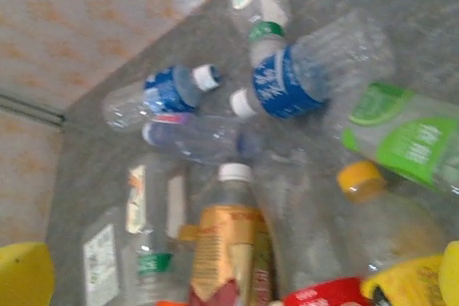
Query: After applying np.flipud to the image, which would appear higher, the green-labelled bottle located at <415, 141> or the gold-labelled bottle located at <226, 261>?
Result: The gold-labelled bottle
Query: Approaching the green-labelled bottle located at <415, 141> to sweep it apart from the gold-labelled bottle located at <226, 261>: come at it from the left or right, in camera terms?
Result: Left
Query: Counting the green-labelled bottle located at <415, 141> and the gold-labelled bottle located at <226, 261>, how many lie further left in the image than the gold-labelled bottle located at <226, 261>: one or none?
Result: None
